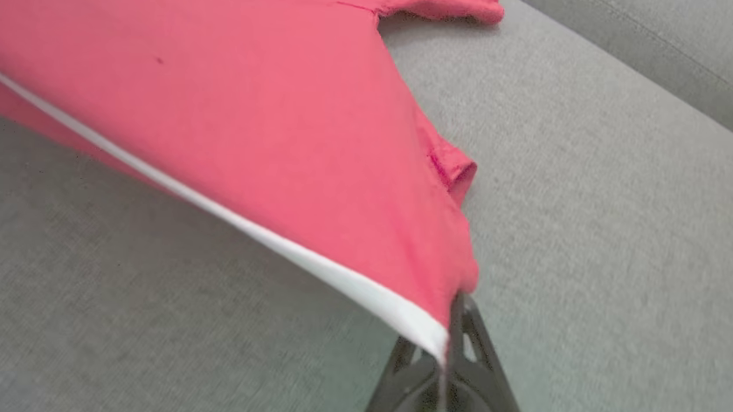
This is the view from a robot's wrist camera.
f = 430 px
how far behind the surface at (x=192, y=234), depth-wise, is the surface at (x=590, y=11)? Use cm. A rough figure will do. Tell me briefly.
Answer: Roughly 23 centimetres.
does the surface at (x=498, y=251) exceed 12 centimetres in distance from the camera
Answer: yes
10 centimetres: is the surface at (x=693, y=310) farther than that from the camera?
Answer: yes
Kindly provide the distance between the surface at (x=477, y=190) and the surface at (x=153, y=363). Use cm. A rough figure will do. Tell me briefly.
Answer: That's roughly 16 centimetres.
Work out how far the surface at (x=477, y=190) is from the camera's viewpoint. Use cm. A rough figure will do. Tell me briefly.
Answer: Maybe 22 centimetres.
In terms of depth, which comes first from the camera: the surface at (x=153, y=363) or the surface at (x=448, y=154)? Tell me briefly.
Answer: Pretty sure it's the surface at (x=153, y=363).
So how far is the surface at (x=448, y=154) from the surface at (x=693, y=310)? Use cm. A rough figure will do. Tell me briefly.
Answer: roughly 15 centimetres
